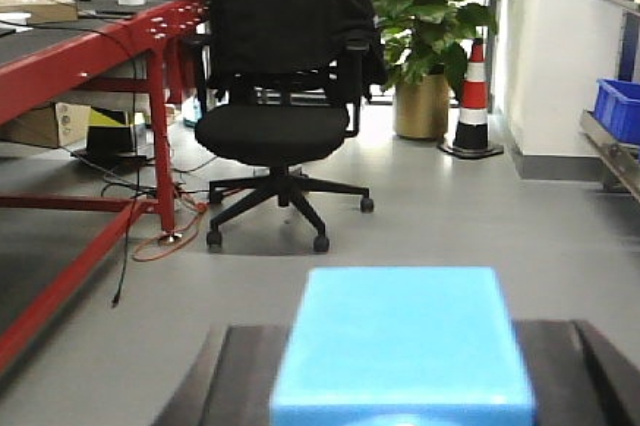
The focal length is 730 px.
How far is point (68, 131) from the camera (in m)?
3.18
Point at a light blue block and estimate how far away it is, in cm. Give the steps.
Pixel: (402, 403)
Edges: (271, 410), (533, 410)
Size in the image = 533 - 271 = 262 px
Real size ≈ 2.8 cm
Depth = focal length · real size / size in the image = 730 · 2.8 / 262 = 7.8 cm
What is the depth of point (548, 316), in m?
2.06
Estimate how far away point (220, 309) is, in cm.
205.3
